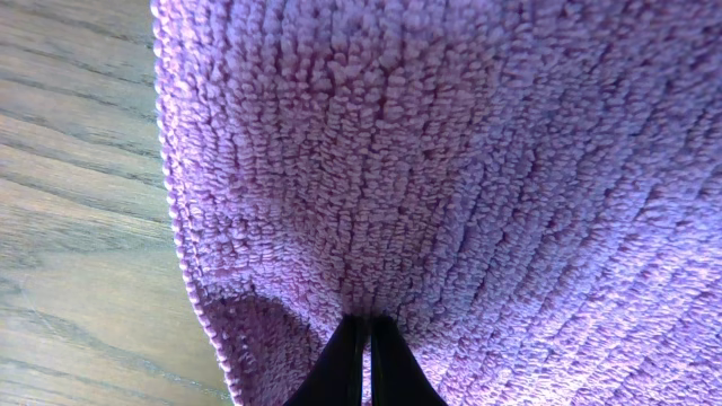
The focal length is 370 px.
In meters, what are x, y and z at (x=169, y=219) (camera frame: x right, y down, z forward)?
(-0.043, 0.003, 0.081)

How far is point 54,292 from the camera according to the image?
0.099m

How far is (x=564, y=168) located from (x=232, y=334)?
8.4 centimetres

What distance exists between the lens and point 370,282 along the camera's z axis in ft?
0.278

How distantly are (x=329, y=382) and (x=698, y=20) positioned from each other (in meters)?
0.079

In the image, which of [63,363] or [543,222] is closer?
[543,222]

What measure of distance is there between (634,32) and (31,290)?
148 millimetres

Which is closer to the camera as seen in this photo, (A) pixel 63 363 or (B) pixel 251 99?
(B) pixel 251 99

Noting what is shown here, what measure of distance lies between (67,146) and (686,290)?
0.436 feet

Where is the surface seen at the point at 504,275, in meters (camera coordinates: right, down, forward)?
(0.031, 0.016, 0.081)

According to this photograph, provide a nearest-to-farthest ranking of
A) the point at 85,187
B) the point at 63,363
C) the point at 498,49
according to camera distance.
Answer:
the point at 498,49 → the point at 85,187 → the point at 63,363

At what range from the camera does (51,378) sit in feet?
0.411

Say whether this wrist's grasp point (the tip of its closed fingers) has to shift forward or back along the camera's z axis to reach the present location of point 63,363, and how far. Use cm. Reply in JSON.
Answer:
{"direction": "forward", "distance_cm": 2.4}

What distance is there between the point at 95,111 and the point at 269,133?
3.4 centimetres

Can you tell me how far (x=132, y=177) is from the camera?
0.250 ft

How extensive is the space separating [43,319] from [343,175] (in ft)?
0.346

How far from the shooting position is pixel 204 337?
0.342 ft

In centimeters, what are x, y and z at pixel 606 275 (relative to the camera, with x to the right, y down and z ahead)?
(5.2, 1.5, 7.8)

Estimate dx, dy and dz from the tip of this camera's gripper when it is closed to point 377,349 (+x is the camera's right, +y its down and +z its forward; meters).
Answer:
(0.004, -0.004, -0.021)

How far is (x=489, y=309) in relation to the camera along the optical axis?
0.284 feet

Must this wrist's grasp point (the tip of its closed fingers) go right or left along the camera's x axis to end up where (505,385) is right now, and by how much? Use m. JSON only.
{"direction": "right", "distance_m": 0.040}

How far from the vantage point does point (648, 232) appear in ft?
0.233

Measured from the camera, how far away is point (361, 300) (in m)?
0.088

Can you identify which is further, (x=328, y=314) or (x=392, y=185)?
(x=328, y=314)

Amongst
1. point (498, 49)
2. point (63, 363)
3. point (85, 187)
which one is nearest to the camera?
point (498, 49)

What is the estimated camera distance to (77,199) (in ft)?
0.265

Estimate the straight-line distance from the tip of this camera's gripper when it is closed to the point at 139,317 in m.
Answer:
0.063
